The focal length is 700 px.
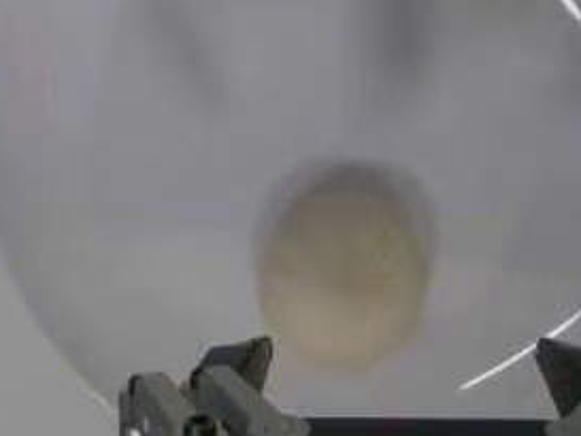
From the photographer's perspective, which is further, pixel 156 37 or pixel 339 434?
pixel 156 37

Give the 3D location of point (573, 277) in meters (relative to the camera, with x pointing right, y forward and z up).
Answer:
(0.144, 0.341, -0.031)

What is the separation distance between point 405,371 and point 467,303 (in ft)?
0.148

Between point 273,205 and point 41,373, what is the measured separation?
13.1 cm

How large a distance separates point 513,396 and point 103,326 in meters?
0.200

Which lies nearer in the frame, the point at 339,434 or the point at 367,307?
the point at 339,434

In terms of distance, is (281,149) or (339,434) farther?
(281,149)

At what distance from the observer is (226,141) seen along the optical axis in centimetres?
33.0

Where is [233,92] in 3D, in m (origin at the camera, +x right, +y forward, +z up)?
(-0.026, 0.328, 0.059)

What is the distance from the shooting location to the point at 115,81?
32.5 centimetres

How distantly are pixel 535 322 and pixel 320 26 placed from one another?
181 mm

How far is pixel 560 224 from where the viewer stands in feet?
1.109

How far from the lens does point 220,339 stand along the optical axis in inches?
13.32

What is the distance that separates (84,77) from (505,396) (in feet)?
0.823

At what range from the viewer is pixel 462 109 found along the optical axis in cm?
33.4

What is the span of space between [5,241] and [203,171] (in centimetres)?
9.3

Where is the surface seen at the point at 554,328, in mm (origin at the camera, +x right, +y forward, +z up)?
(134, 342, -56)

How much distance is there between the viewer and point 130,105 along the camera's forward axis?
1.071 feet

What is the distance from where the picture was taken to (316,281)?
0.336 meters

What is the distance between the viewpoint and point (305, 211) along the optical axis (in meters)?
0.334

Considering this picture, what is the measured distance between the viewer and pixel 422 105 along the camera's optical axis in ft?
1.095
